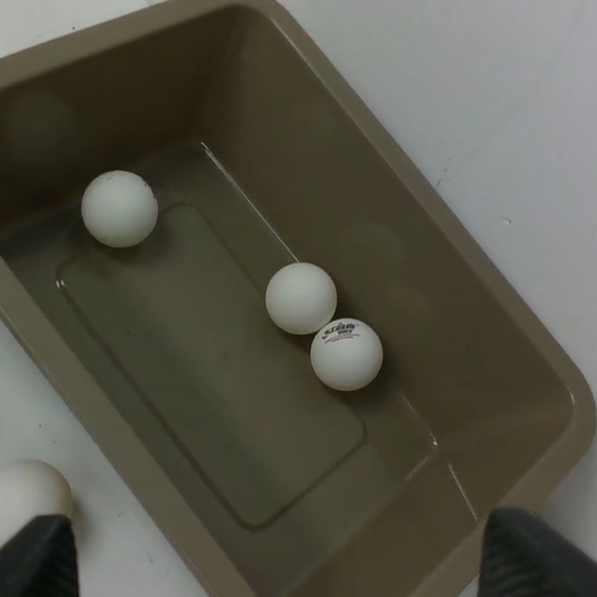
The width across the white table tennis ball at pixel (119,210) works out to 0.04 meters.
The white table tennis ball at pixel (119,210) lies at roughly 0.44 meters from the camera.
